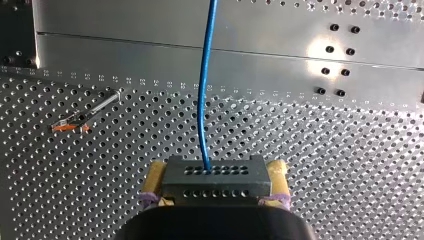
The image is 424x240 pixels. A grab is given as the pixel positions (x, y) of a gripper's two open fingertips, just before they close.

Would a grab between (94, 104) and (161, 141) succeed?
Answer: No

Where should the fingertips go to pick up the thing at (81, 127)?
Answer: [[51, 113], [106, 125]]

